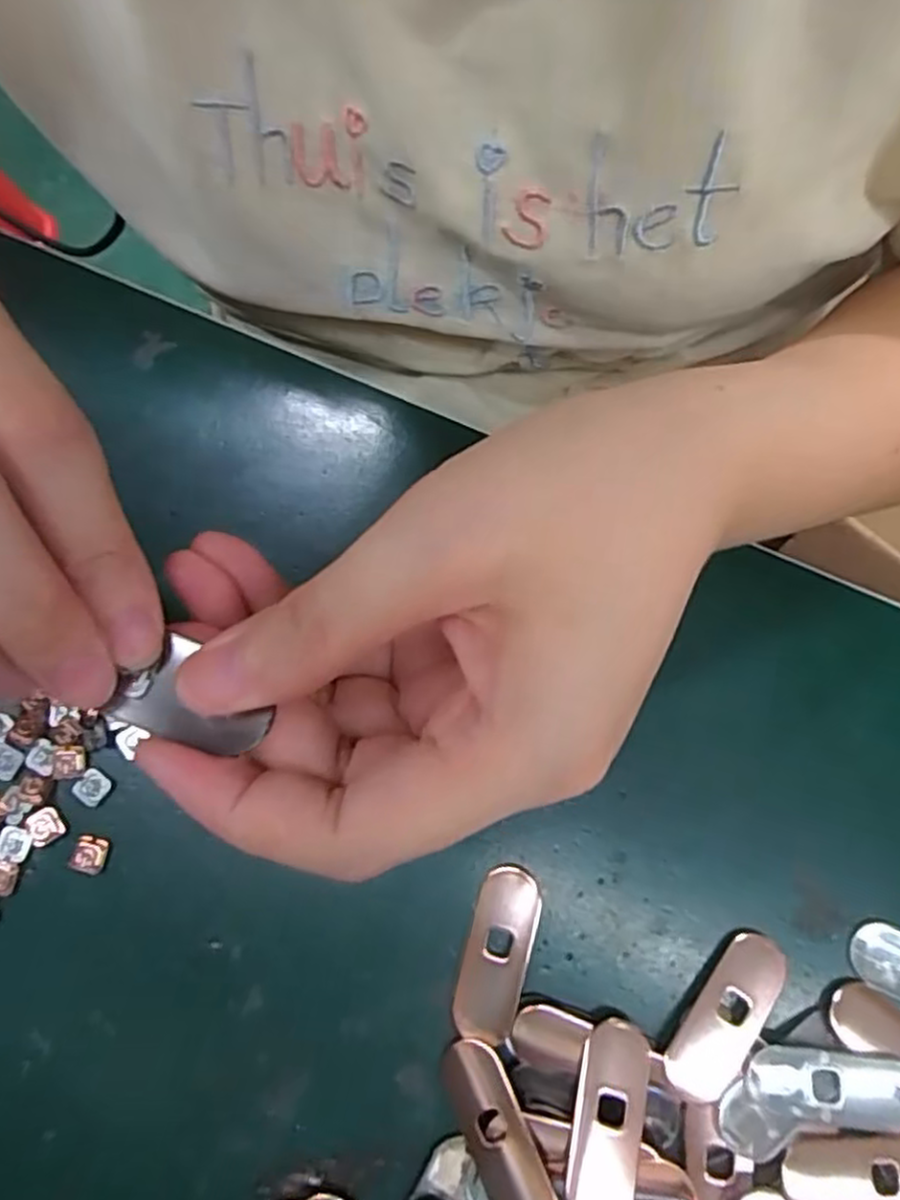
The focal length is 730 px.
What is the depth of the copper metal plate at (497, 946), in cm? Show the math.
Edge pixels: (518, 867), (475, 1039)
Physical span ≈ 5.4 cm
Apparent span = √((518 − 475)² + (1039 − 867)²) = 177 px
Distance from the camera = focal length × physical span ÷ apparent span = 730 × 5.4 ÷ 177 = 22.3 cm
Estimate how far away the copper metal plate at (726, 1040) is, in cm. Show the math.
Edge pixels: (771, 940), (681, 1099)
Physical span ≈ 5.4 cm
Apparent span = √((771 − 681)² + (1099 − 940)²) = 183 px
Distance from the camera = focal length × physical span ÷ apparent span = 730 × 5.4 ÷ 183 = 21.5 cm
